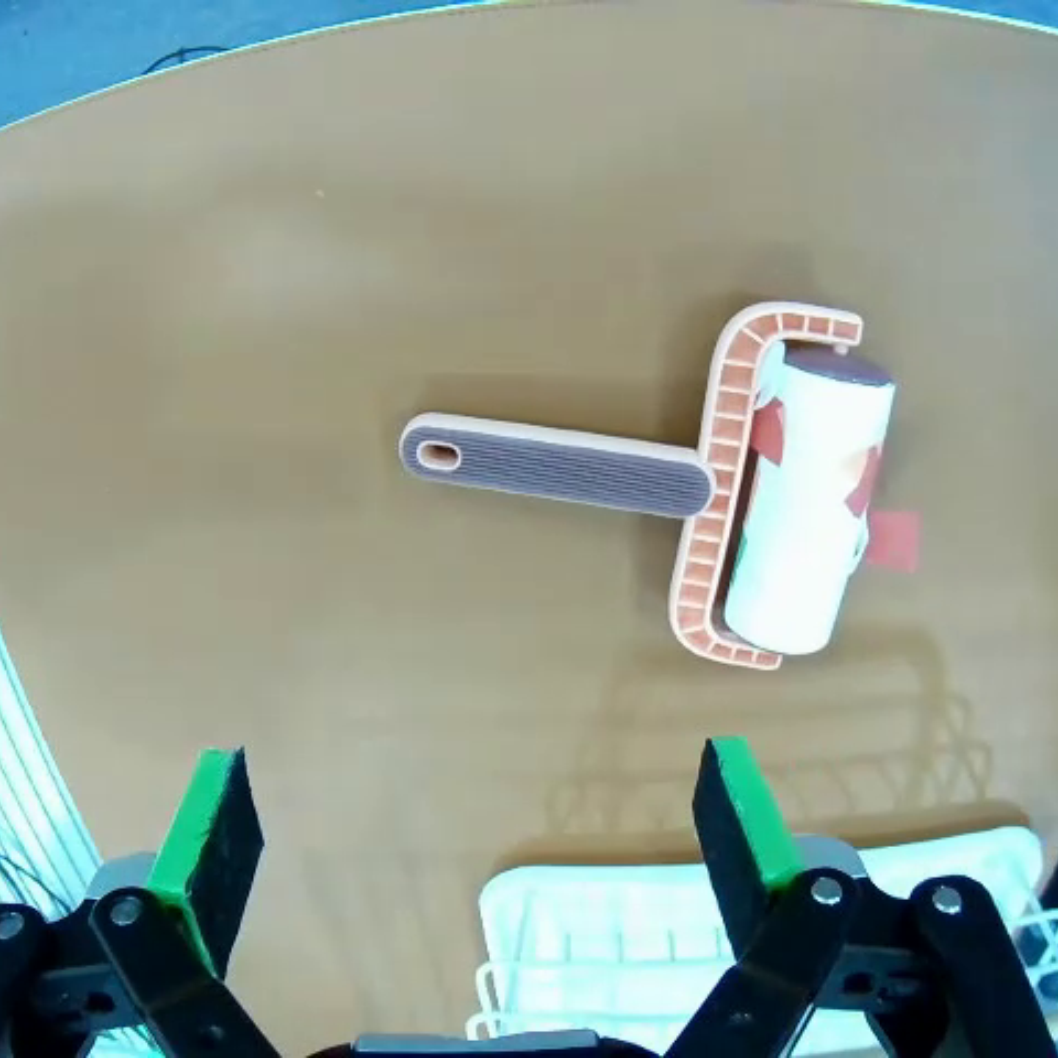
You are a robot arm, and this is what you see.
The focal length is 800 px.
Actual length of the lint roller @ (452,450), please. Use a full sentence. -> The object referred to as the lint roller @ (452,450) is roughly 11.5 cm long.
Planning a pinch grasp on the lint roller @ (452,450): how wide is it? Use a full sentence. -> Side to side, the width of the lint roller @ (452,450) is about 2.5 cm.
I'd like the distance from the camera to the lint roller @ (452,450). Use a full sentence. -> The camera's distance to the lint roller @ (452,450) comes out to 29.7 cm.
